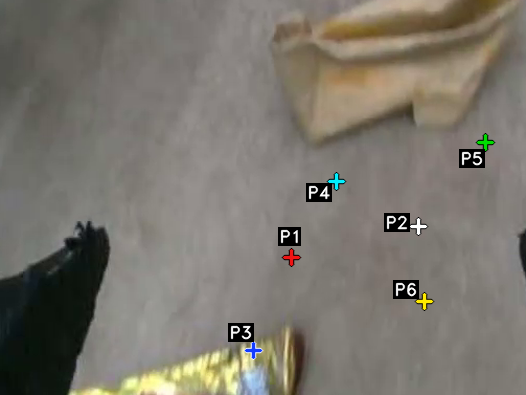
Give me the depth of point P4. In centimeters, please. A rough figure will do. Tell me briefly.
Somewhere near 41 cm.
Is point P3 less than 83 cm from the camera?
Yes.
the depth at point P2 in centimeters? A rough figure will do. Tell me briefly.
Roughly 38 cm from the viewpoint.
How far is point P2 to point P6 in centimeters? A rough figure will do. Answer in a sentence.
They're about 5 cm apart.
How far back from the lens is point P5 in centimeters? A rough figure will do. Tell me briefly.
About 39 cm.
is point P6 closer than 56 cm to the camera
Yes.
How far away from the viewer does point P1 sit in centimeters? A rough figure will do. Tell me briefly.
Depth: 40 cm.
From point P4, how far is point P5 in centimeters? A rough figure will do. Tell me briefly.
12 cm
